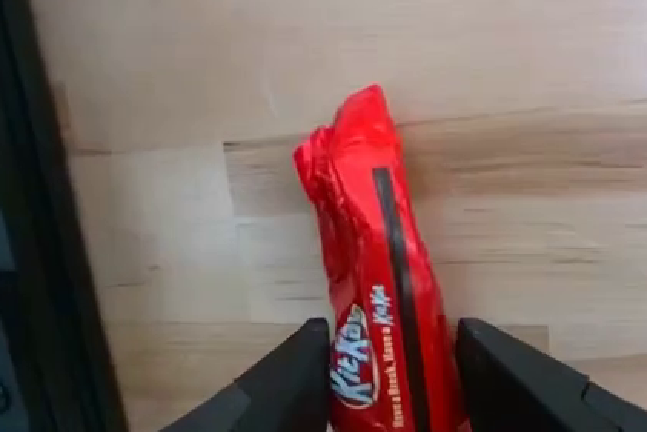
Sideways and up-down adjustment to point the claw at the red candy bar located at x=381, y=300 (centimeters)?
0.5 centimeters to the left, 1.8 centimeters up
